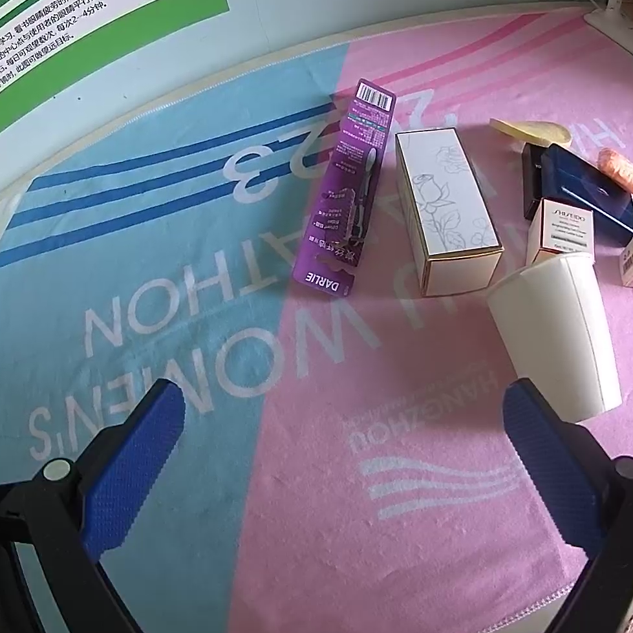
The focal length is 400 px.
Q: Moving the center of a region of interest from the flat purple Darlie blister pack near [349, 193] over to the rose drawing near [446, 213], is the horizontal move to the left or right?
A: Right
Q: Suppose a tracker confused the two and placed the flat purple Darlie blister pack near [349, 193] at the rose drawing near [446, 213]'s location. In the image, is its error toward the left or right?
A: Right
